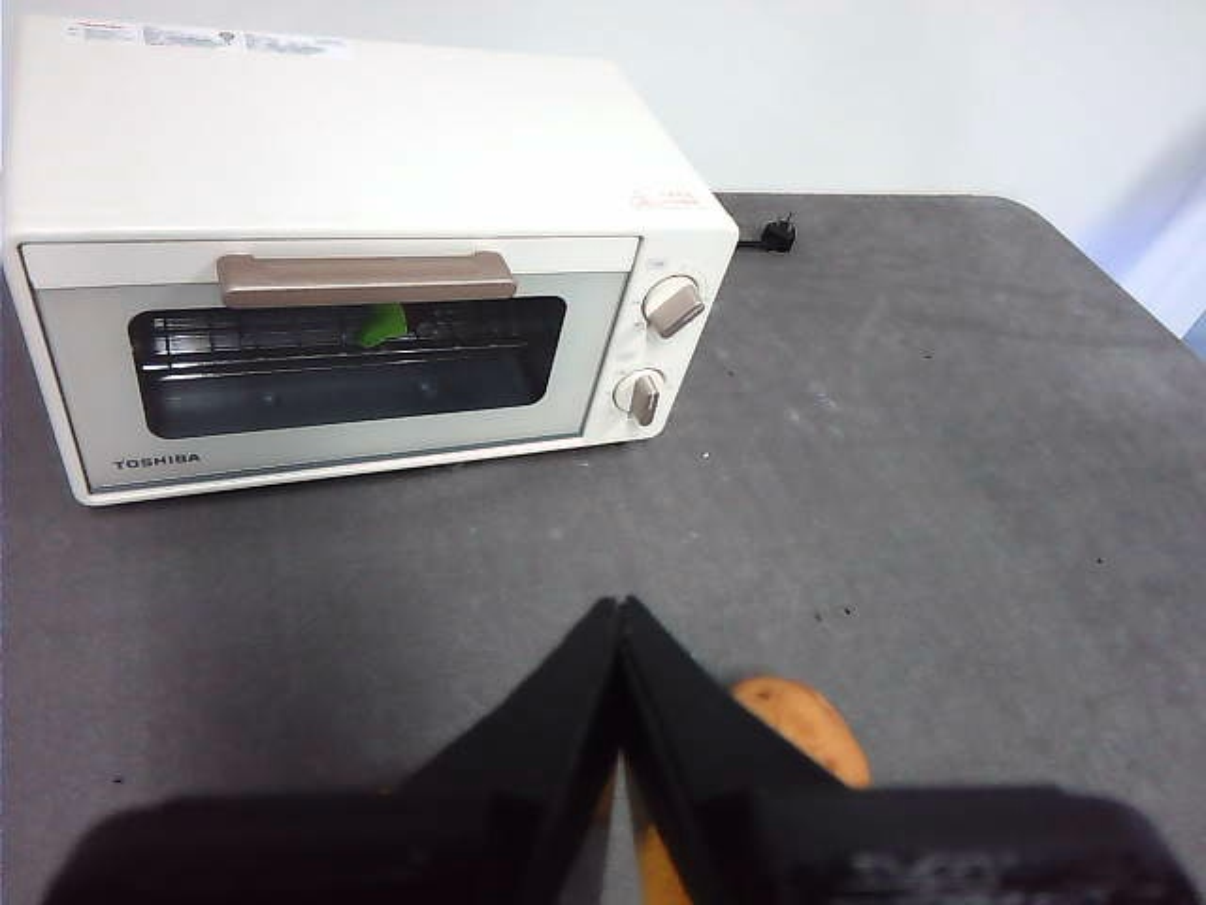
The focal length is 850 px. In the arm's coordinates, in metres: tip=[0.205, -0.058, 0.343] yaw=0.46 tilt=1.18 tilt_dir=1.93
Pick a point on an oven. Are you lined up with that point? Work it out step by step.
Oven: pixel (360, 264)
Going straight down, the gripper lands: below the image
Error right in the image ~ -0.094 m
Error up in the image ~ 0.290 m
Image right, in the arm's axes = (cos(yaw), sin(yaw)) = (cos(0.46), sin(0.46)) = (0.896, 0.444)
Image up, in the arm's axes = (-sin(yaw), cos(yaw)) = (-0.444, 0.896)
Move = error right * image right + error up * image up = -0.094 * (0.896, 0.444) + 0.290 * (-0.444, 0.896) = (-0.213, 0.218) m
Target = tip + move = (0.205, -0.058) + (-0.213, 0.218) = (-0.008, 0.160) m
Distance to move = sqrt((-0.213)**2 + 0.218**2) = 0.305 m
Lined up (within 0.02 m)? 0.305 >= 0.02, so no
